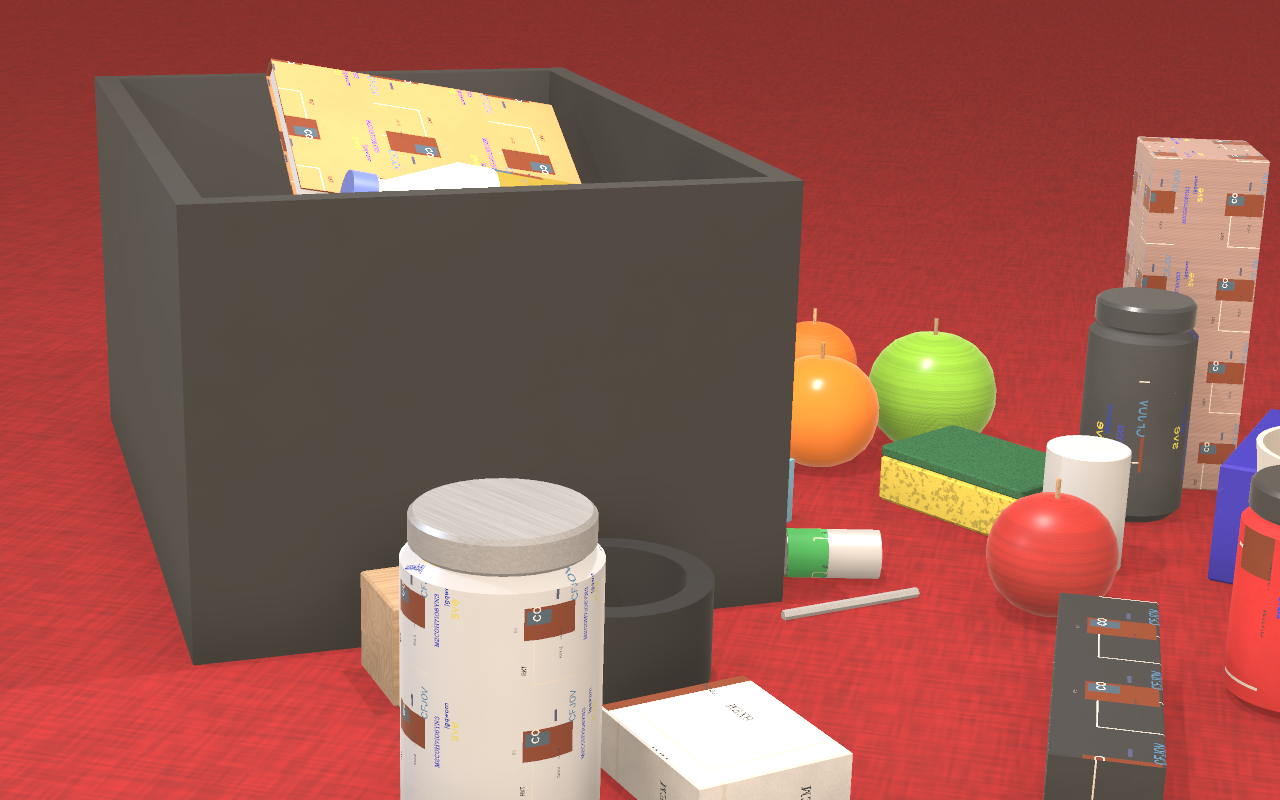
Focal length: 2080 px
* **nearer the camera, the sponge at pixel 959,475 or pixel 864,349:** the sponge at pixel 959,475
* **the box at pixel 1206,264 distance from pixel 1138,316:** 8 cm
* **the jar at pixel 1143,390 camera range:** 117 cm
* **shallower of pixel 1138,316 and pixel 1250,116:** pixel 1138,316
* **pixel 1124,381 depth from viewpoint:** 118 cm
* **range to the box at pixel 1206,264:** 122 cm
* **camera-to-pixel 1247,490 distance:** 110 cm
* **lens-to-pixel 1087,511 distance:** 105 cm
